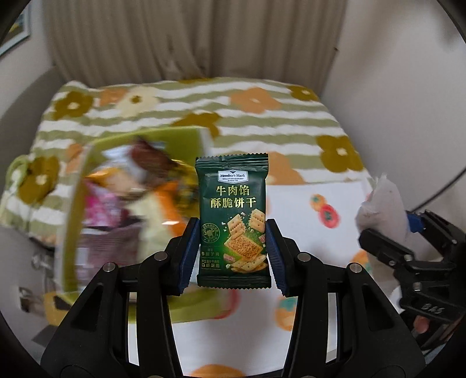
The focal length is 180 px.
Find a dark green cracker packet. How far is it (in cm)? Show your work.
Pixel: (232, 181)
Edge pixels: (200, 222), (264, 220)
Apparent size = sqrt((264 - 200)^2 + (222 - 220)^2) = 64 px
True size ≈ 4.5 cm
Depth = focal length * true size / apparent size = 180 * 4.5 / 64 = 12.7 cm
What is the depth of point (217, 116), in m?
0.82
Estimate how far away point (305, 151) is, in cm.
72.9
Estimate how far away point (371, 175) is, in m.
0.80
